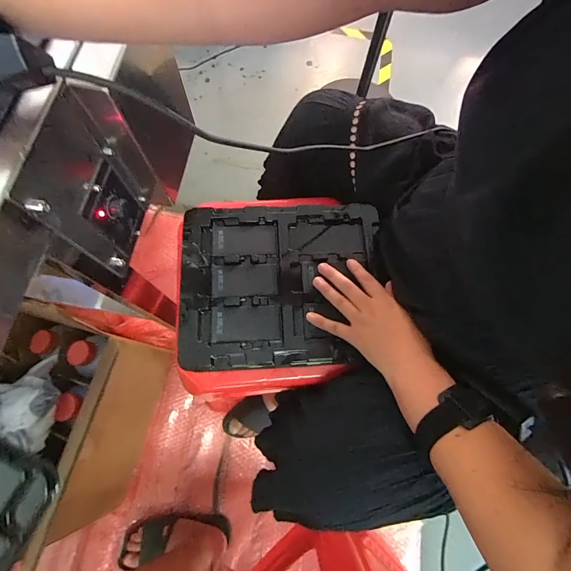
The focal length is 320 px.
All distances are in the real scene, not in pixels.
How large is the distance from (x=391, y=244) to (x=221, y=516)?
782mm

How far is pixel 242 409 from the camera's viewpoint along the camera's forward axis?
69.7 cm

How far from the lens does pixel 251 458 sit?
0.834 meters

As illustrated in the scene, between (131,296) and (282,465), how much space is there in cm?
32.9

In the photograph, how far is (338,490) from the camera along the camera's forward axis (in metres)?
0.307

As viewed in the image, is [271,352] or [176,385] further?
[176,385]

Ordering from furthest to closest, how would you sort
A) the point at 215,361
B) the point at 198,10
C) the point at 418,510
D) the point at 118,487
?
the point at 118,487, the point at 215,361, the point at 418,510, the point at 198,10

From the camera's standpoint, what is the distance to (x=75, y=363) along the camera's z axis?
0.636 metres

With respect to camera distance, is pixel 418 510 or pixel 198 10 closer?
pixel 198 10

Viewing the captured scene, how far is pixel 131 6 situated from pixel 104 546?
99.4 cm

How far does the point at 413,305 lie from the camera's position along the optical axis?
345mm

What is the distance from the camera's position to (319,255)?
1.425 feet

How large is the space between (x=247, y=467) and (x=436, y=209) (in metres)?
0.782

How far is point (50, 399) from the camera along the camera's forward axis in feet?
1.902

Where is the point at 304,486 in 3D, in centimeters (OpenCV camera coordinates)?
(2.0, 21.1, 33.3)

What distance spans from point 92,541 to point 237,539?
32.9 centimetres

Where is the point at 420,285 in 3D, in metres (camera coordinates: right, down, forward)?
(0.144, 0.000, 0.338)

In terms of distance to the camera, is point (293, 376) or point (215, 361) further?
point (293, 376)

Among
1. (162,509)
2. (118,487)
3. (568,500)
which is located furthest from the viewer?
(162,509)

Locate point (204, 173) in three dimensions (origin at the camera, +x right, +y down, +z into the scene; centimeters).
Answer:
(-28.3, -39.3, 110.7)

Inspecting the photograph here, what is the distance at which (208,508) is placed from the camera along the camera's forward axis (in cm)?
78.7

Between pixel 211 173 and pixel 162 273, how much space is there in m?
0.402

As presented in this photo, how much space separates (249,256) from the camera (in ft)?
1.413
